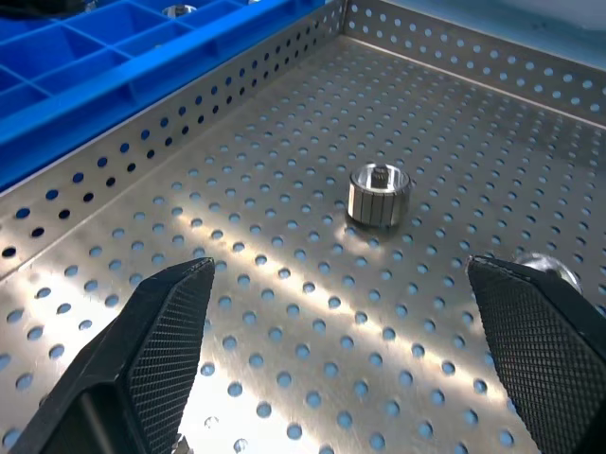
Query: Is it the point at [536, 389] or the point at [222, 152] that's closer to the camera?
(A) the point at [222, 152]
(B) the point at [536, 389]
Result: B
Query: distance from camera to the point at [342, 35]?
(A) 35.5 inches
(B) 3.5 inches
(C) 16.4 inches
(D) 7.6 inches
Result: C
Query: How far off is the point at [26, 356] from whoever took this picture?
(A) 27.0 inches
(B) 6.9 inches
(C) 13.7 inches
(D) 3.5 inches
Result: B
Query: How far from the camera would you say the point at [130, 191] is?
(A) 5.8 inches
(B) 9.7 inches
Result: B
